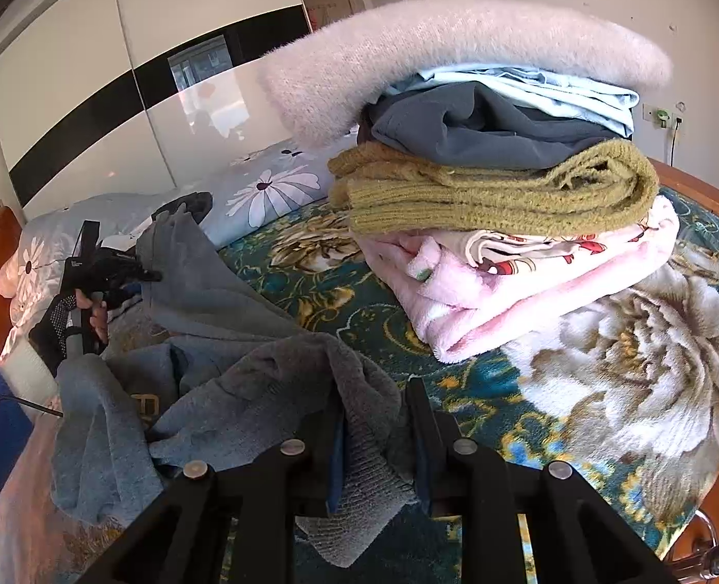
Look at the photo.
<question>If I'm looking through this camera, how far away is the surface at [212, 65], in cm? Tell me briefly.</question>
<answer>It's roughly 297.8 centimeters from the lens.</answer>
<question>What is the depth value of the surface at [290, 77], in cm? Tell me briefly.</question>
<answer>It's about 13.3 centimeters away.</answer>
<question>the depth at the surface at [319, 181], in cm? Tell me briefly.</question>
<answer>It's about 55.4 centimeters away.</answer>
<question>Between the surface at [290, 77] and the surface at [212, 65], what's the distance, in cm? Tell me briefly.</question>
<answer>They're about 442.4 centimeters apart.</answer>
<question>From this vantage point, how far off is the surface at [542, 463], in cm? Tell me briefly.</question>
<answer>Roughly 14.0 centimeters.</answer>
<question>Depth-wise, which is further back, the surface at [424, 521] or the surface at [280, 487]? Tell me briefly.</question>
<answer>Probably the surface at [424, 521].</answer>
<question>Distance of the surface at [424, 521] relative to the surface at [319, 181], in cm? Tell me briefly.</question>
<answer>That's roughly 54.2 centimeters.</answer>
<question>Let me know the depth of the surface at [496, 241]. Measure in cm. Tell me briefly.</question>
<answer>19.0 centimeters or so.</answer>
